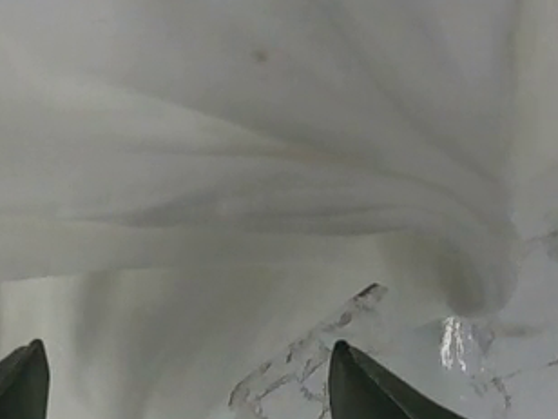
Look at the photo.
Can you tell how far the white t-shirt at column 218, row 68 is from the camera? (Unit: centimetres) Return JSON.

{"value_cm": 13.2}

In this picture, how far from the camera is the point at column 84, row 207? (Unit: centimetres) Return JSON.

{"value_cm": 14.1}

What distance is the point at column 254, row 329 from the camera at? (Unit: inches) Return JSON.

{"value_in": 7.4}

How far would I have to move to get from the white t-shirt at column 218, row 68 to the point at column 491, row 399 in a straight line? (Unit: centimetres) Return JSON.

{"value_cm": 12.1}

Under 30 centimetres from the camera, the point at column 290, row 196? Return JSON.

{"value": true}

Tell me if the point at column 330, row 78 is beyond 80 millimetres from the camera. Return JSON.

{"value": true}

